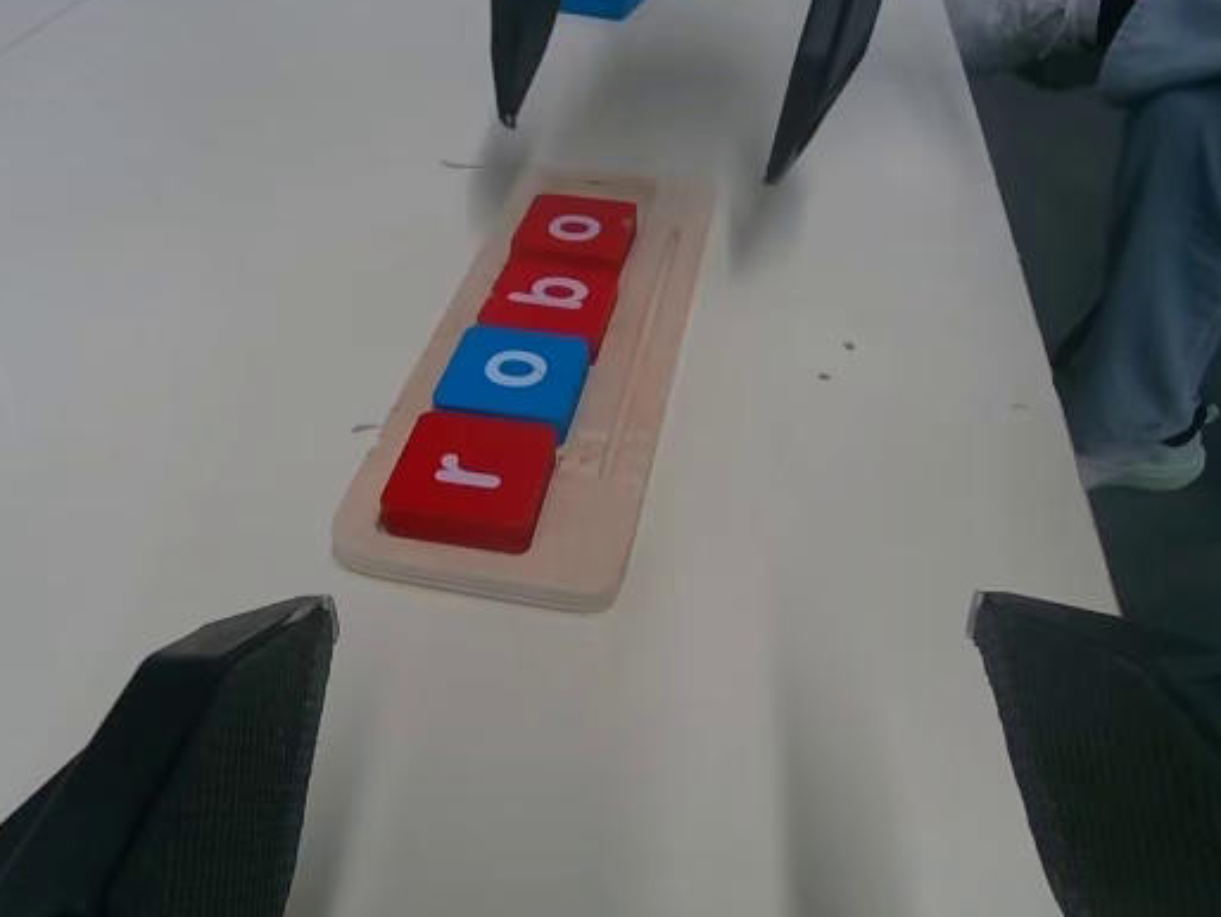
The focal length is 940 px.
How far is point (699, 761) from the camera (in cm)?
16.8
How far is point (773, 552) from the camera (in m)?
0.20
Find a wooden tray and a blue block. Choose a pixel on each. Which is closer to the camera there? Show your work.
Wooden tray: at (571, 571), depth ≈ 19.2 cm
Blue block: at (502, 371), depth ≈ 22.5 cm
Depths: 19.2 < 22.5
Answer: wooden tray
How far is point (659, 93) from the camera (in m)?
0.36
